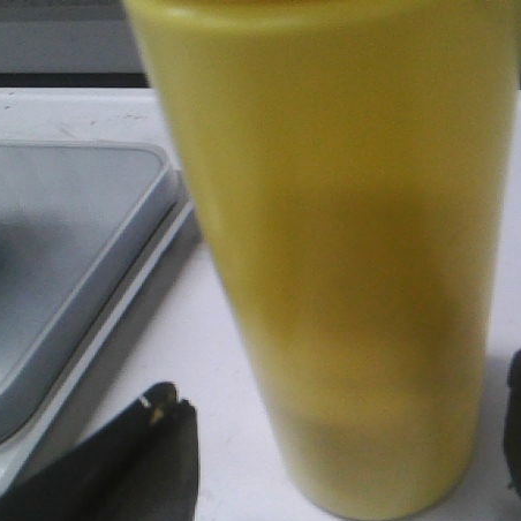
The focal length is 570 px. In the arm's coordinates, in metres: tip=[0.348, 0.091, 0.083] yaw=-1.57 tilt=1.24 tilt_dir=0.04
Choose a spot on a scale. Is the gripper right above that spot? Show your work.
Scale: at (87, 213)
Where the gripper would land: (350, 419)
Offset right in the picture ~ -0.106 m
Offset up in the picture ~ 0.118 m
Picture right, in the arm's axes = (cos(yaw), sin(yaw)) = (cos(-1.57), sin(-1.57)) = (0.001, -1.000)
Picture up, in the arm's axes = (-sin(yaw), cos(yaw)) = (1.000, 0.001)
Move = offset right * picture right + offset up * picture up = -0.106 * (0.001, -1.000) + 0.118 * (1.000, 0.001) = (0.118, 0.106) m
Target = tip + move = (0.348, 0.091) + (0.118, 0.106) = (0.466, 0.197) m
Length of the move = sqrt(0.118**2 + 0.106**2) = 0.159 m
Lined up (within 0.02 m)? 0.159 >= 0.02, so no
